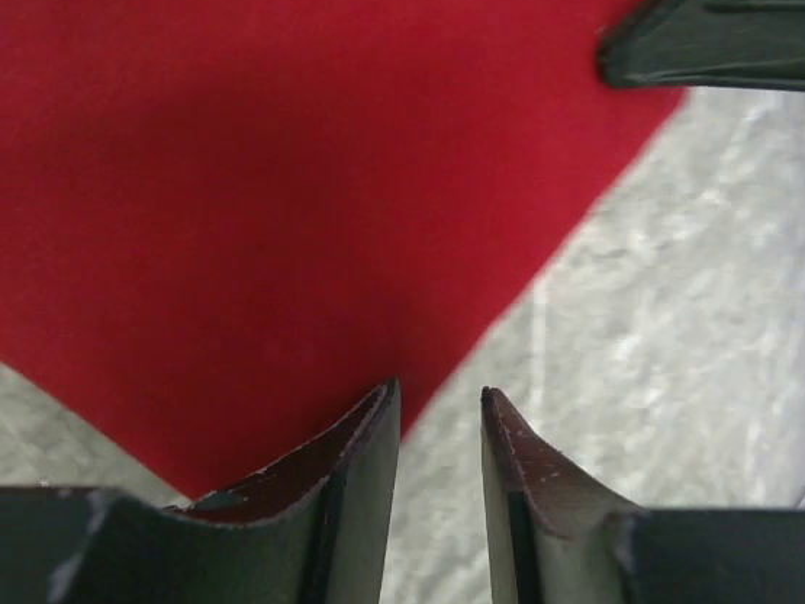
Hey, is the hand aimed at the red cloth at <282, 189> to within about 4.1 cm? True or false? false
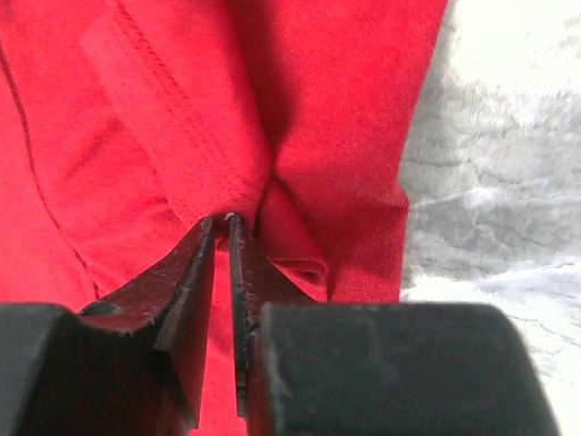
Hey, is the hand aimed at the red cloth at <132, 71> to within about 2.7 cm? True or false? false
